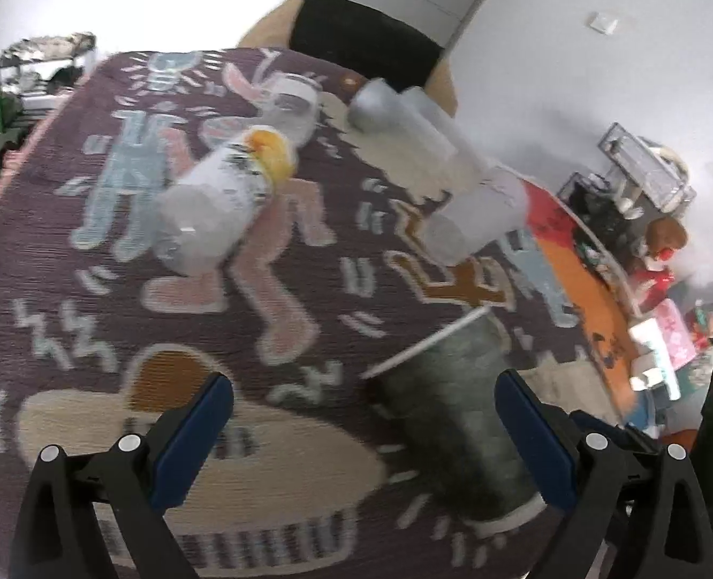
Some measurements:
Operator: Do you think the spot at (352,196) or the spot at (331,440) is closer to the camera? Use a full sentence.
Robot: Of the spot at (352,196) and the spot at (331,440), the lower depth value goes to the spot at (331,440).
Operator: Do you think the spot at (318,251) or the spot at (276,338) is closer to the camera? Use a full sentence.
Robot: Of the spot at (318,251) and the spot at (276,338), the lower depth value goes to the spot at (276,338).
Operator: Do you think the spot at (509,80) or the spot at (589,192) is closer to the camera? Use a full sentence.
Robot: Of the spot at (509,80) and the spot at (589,192), the lower depth value goes to the spot at (589,192).
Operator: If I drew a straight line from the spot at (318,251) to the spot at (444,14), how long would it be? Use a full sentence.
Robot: As the crow flies, the spot at (318,251) to the spot at (444,14) is 1811 millimeters.
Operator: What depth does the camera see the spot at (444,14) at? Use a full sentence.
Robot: The scene depth at the spot at (444,14) is 1254 millimeters.
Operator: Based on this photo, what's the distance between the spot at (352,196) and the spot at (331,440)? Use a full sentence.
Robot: The real-world distance between the spot at (352,196) and the spot at (331,440) is approximately 246 millimeters.
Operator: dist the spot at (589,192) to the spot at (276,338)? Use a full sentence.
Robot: The Euclidean distance from the spot at (589,192) to the spot at (276,338) measures 853 millimeters.
